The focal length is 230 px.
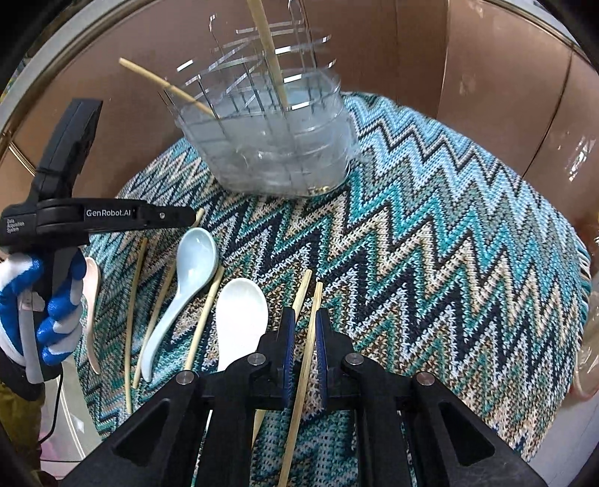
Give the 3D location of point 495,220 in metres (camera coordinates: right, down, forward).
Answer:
(0.179, -0.033, 0.160)

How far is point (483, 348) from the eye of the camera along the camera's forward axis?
11.9 cm

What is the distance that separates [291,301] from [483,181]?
0.229 meters

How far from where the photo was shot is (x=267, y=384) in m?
0.068

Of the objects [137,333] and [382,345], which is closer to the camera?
[382,345]

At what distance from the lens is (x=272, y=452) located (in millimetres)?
116

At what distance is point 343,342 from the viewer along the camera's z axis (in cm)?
8.7

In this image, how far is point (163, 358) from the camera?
15.9cm

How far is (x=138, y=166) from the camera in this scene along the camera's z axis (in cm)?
32.2

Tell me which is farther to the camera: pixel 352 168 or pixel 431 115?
pixel 431 115

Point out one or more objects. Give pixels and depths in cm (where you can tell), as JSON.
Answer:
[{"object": "zigzag knit cloth", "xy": [430, 243], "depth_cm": 16.4}, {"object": "pink spoon", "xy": [91, 299]}, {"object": "round table", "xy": [437, 281], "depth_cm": 15.0}, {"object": "clear plastic utensil holder", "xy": [273, 150]}, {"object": "pale blue spoon", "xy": [187, 281], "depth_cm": 17.9}, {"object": "white spoon", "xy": [240, 318], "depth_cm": 15.5}]

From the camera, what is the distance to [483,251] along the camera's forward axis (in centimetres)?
15.1

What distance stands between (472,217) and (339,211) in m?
0.125

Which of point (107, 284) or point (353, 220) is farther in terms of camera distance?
point (107, 284)

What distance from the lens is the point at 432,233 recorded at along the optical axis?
167 mm

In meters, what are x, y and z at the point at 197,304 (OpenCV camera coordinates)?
(-0.091, 0.042, 0.177)

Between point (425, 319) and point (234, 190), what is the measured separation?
0.206 meters

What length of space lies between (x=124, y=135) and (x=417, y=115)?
455mm
